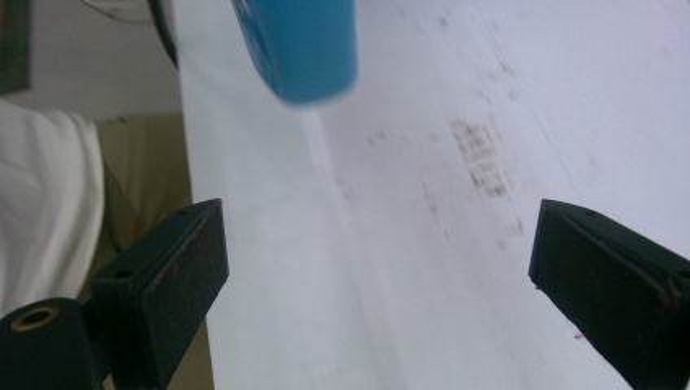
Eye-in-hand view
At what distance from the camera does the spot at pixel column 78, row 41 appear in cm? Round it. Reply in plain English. 112 cm or so.
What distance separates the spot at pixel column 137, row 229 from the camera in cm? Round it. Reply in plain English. 40 cm from the camera.
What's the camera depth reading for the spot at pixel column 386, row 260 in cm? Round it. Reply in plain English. It's about 26 cm away.
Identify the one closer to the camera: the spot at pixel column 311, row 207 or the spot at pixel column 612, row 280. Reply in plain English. Pretty sure it's the spot at pixel column 612, row 280.
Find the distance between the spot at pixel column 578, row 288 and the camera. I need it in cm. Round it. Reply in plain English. Looks like 8 cm.
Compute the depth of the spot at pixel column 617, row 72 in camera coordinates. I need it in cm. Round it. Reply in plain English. 32 cm or so.
